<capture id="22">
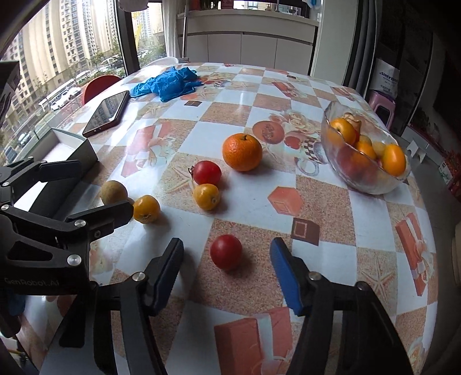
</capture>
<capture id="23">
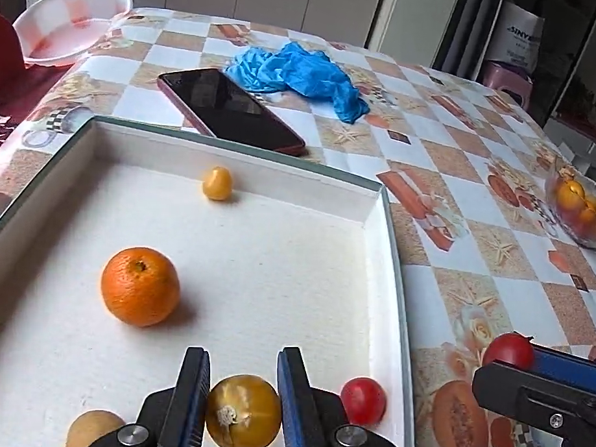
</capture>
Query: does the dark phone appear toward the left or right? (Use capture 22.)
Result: left
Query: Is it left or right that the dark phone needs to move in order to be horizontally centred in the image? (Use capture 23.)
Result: right
